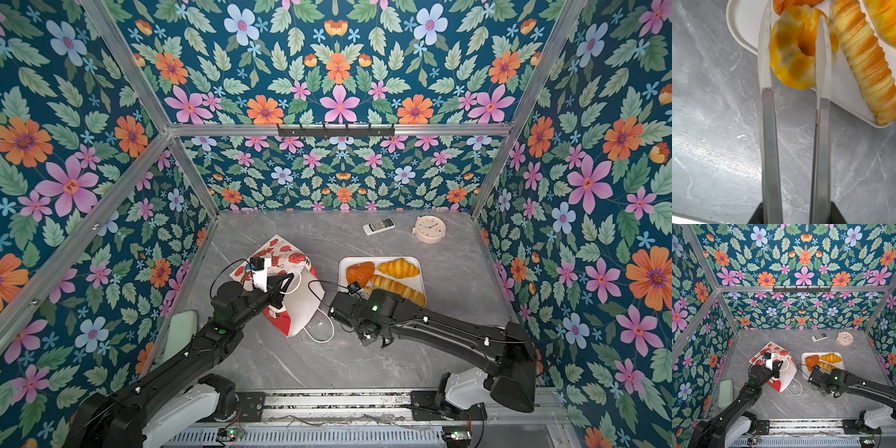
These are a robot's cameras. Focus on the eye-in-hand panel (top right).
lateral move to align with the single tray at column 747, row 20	6 centimeters left
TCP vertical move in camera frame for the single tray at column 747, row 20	Up
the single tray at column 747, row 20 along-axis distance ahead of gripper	18 centimeters
